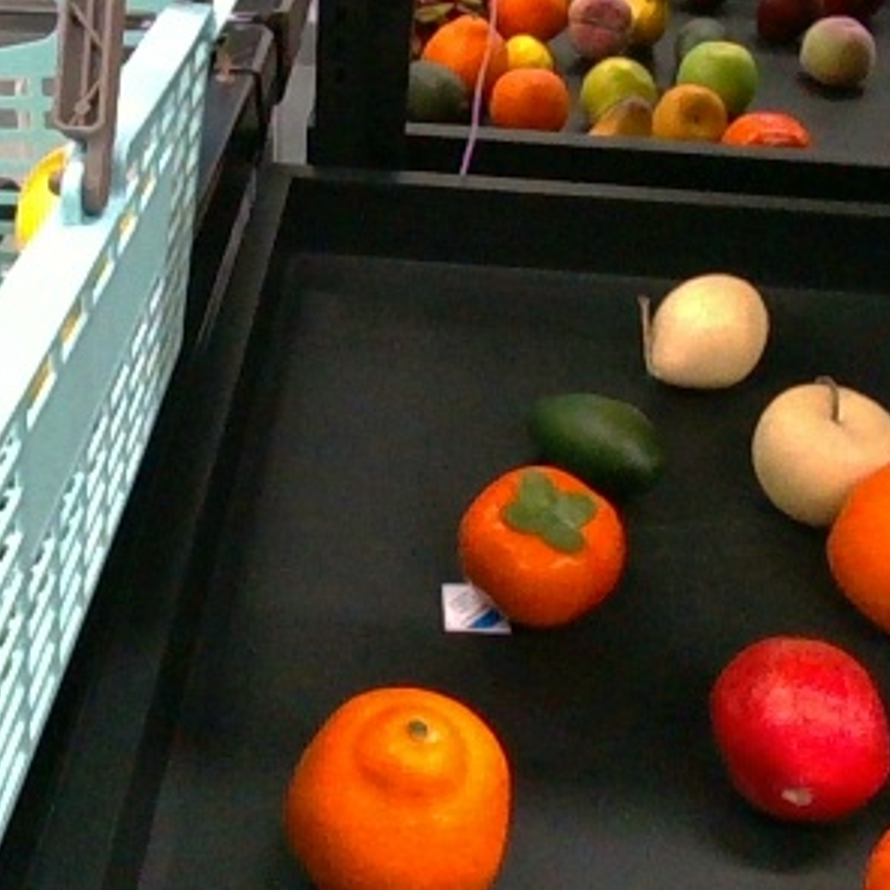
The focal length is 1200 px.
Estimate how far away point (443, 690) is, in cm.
59.2
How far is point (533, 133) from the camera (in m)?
1.035
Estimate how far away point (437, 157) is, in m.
1.034
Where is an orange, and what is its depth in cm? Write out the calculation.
Position in the image: (398, 789)
Edges: (287, 808), (509, 808)
Apparent size = 509 - 287 = 222 px
Physical size: about 8.8 cm
Depth = focal length * physical size / apparent size = 1200 * 8.8 / 222 = 47.6 cm
